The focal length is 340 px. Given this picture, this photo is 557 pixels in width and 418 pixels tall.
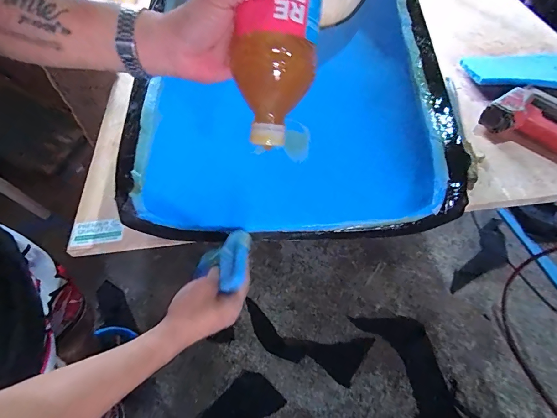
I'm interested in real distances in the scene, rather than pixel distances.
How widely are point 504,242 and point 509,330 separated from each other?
1.076 feet

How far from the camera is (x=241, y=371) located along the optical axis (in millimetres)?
1056

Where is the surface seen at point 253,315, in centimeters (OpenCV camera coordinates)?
(-8.4, 35.9, 115.3)

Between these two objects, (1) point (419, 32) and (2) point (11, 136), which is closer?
(1) point (419, 32)

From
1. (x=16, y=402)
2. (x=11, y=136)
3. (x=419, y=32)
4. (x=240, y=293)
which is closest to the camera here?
(x=16, y=402)

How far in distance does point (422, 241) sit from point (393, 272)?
0.179 metres

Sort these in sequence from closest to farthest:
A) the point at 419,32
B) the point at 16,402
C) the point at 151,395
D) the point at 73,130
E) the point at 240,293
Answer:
the point at 16,402 → the point at 240,293 → the point at 419,32 → the point at 151,395 → the point at 73,130

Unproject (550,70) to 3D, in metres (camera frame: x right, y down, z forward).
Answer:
(0.536, -0.272, 0.677)

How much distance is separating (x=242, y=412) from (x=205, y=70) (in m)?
0.991

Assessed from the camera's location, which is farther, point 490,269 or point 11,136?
point 11,136

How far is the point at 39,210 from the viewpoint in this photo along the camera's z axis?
1.319 m

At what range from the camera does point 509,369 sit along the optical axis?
1.046 metres

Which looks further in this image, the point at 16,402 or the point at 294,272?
the point at 294,272

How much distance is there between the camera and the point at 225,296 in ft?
1.281

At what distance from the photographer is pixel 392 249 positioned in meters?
1.272

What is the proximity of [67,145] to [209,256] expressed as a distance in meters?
1.542

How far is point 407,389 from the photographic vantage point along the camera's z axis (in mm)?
1009

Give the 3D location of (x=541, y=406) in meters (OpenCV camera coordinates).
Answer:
(0.754, 0.567, 0.994)

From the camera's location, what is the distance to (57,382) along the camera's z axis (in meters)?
0.300

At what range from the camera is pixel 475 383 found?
103.2 cm

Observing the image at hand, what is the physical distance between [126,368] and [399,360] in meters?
0.945

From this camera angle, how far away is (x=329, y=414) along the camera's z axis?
0.982 meters

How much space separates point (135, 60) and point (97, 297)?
1.148 m
